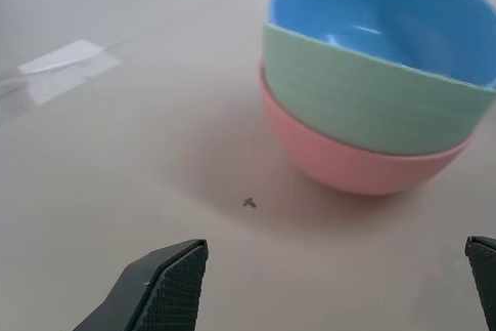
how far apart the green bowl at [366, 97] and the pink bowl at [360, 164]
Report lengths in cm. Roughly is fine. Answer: 4
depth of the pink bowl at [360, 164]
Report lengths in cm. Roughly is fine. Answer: 21
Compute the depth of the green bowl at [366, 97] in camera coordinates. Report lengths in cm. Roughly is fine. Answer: 18
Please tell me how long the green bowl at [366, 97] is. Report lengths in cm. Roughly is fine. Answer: 11
